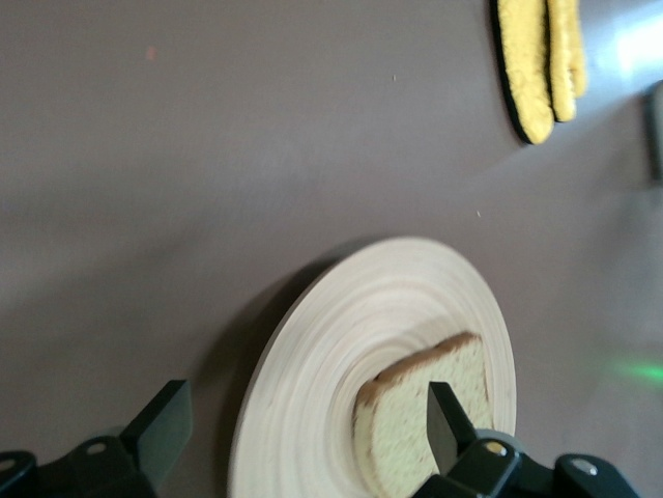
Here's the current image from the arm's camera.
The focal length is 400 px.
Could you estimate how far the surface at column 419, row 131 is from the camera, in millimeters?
about 396 mm

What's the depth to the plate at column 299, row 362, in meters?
about 0.264 m

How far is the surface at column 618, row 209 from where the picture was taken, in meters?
about 0.765 m

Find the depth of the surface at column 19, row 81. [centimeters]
about 20.0 cm

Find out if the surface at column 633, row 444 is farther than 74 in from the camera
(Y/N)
N

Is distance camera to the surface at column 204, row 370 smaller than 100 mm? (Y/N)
N

